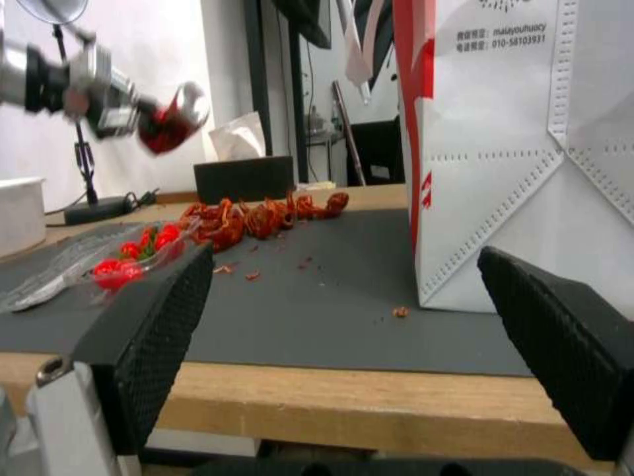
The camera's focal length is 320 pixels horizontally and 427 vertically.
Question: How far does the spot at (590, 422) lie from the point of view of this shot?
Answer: 3.0 inches

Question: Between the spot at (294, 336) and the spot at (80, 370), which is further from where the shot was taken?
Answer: the spot at (294, 336)

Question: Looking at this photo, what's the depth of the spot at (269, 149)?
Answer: 39.6 inches

